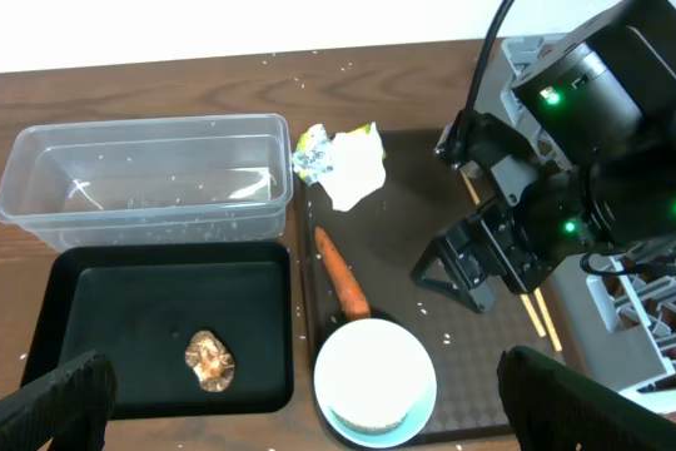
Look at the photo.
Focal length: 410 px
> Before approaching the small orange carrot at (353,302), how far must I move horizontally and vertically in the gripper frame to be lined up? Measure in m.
right by 0.050 m; down by 0.205 m
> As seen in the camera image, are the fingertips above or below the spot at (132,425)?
above
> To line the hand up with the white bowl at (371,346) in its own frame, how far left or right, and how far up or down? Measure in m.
right by 0.066 m; down by 0.231 m
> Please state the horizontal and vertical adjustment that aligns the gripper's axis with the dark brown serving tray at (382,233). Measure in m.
right by 0.095 m; down by 0.168 m
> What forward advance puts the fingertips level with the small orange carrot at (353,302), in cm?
30.1 cm
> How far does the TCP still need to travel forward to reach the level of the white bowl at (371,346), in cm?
26.0 cm
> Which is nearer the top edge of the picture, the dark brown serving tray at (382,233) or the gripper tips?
the dark brown serving tray at (382,233)
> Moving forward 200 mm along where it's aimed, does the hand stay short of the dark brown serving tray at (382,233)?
yes
